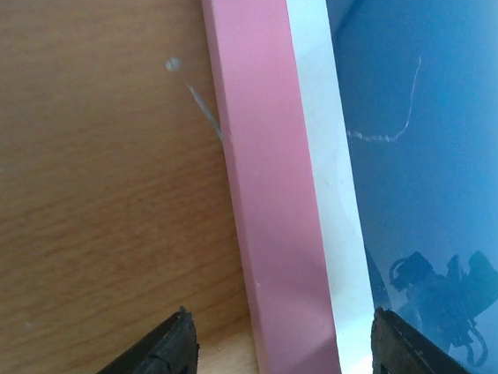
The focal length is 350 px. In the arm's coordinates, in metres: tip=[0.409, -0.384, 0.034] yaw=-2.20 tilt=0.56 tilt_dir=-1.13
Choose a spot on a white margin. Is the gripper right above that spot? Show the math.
White margin: pixel (326, 170)
Going straight down, the gripper lands at: (283, 333)
Gap right in the picture ≈ 0.019 m
Gap up in the picture ≈ 0.047 m
Picture right, in the arm's axes = (cos(yaw), sin(yaw)) = (cos(-2.20), sin(-2.20)) = (-0.589, -0.808)
Picture up, in the arm's axes = (-sin(yaw), cos(yaw)) = (0.808, -0.589)
Move = gap right * picture right + gap up * picture up = 0.019 * (-0.589, -0.808) + 0.047 * (0.808, -0.589) = (0.027, -0.043) m
Target = tip + move = (0.409, -0.384) + (0.027, -0.043) = (0.436, -0.427) m
Length of the move = sqrt(0.027^2 + (-0.043)^2) = 0.051 m
Lined up (within 0.02 m)? 0.051 >= 0.02, so no
